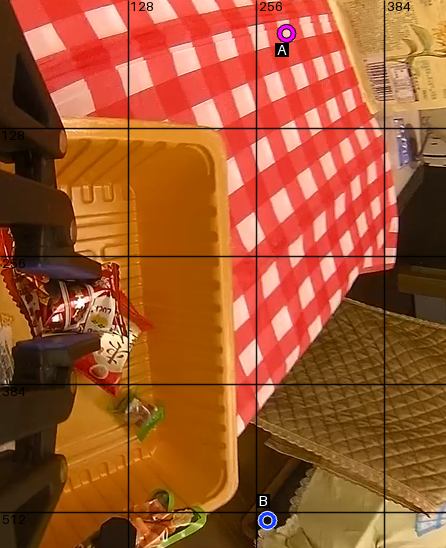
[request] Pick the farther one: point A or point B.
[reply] Between point B and point A, the one that lies farther from the camera is point B.
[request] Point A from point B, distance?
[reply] In the real scene, point A and point B are separated by 198.4 centimeters, point to point.
